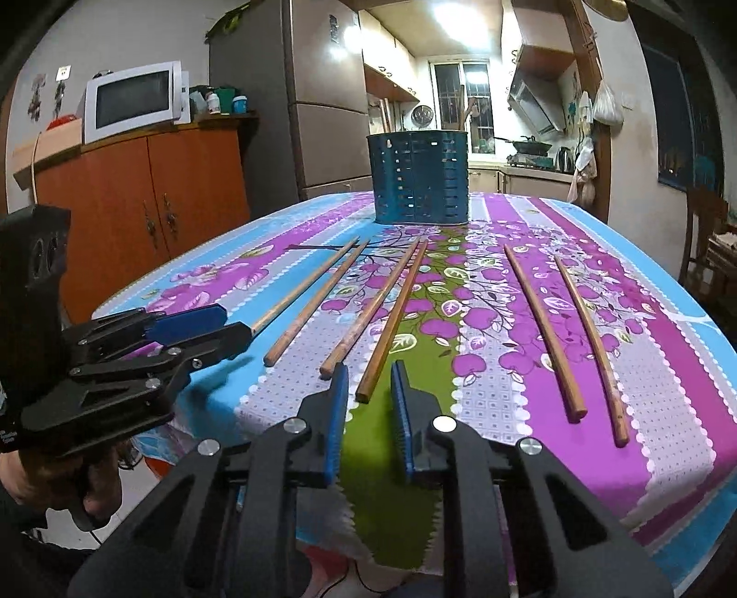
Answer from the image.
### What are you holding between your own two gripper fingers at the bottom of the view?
I'm not holding anything; my fingers are open and empty.

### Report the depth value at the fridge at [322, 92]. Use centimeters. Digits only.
90.9

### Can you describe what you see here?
Several wooden sticks lie on a table with a colourful striped floral cloth, with a dark perforated basket behind them, a second gripper held by a hand at the left, and a kitchen in the background.

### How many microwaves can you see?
Just one.

